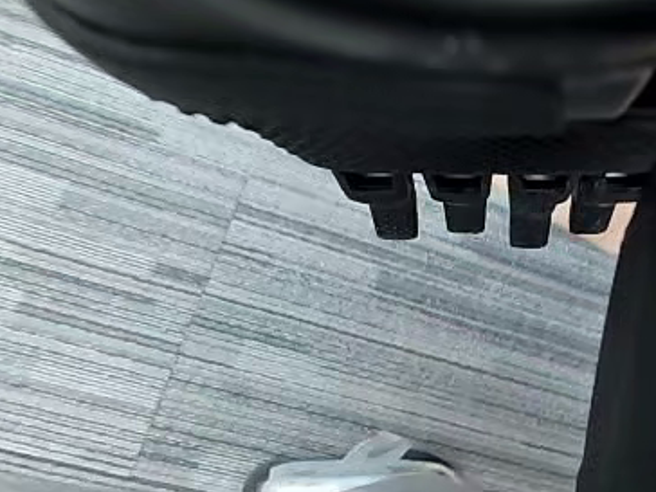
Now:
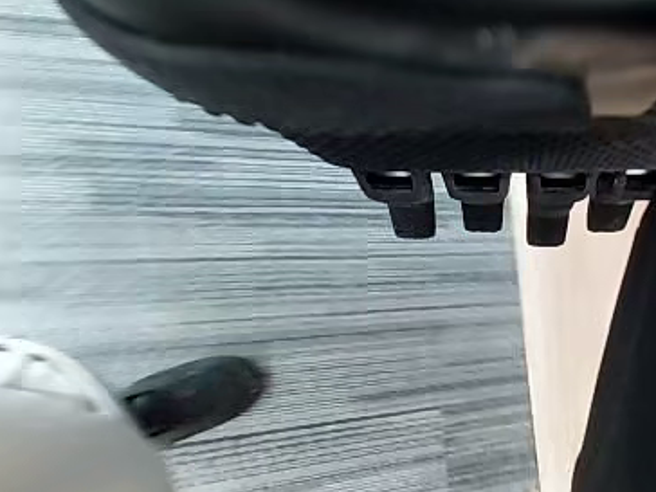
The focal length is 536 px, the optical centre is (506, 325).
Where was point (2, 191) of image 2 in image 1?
[315, 257]
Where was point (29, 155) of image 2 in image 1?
[346, 235]
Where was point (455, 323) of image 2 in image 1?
out of view
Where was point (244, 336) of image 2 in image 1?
[449, 440]
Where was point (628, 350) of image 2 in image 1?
on the gripper
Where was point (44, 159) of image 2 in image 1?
[355, 241]
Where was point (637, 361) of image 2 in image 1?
on the gripper
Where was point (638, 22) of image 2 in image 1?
on the gripper
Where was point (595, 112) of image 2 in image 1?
on the gripper
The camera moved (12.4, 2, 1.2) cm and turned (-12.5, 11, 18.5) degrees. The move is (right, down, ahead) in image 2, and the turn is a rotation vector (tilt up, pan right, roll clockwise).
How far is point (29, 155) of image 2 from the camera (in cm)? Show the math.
Match in image 1: (346, 235)
Lens distortion: small
With the camera's turn undone = (346, 235) rotated by (12.5, -11, -18.5) degrees = (170, 180)
Parallax in x = 170 - 29 = 141 px
Pixels from centre = 170 - 506 = -336 px
Depth = (focal length * move right - pixels from centre * move ahead) / parallax = (536 * 12.4 - (-336) * 1.2) / 141 = (6646.4 - (-403.2)) / 141 = 7049.6 / 141 = 50.0 cm
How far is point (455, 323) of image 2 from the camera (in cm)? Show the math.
Match in image 1: out of view, so can't triangulate
Estimated depth: about 64.9 cm
